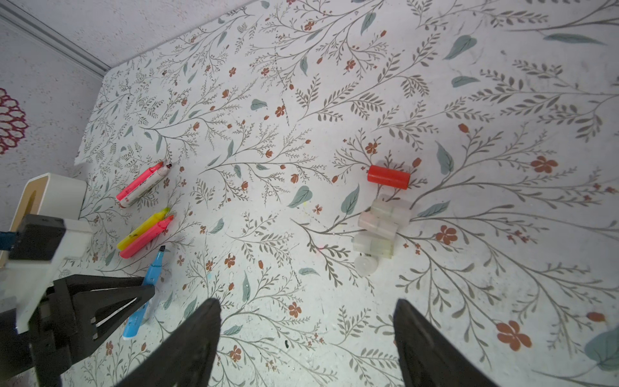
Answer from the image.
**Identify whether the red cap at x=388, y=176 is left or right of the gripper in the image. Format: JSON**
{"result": "right"}

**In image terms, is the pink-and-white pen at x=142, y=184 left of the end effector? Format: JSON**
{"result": true}

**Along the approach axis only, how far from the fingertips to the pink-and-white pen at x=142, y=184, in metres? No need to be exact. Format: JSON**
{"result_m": 0.29}

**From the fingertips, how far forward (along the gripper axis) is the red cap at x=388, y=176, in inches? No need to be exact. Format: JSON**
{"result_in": 5}

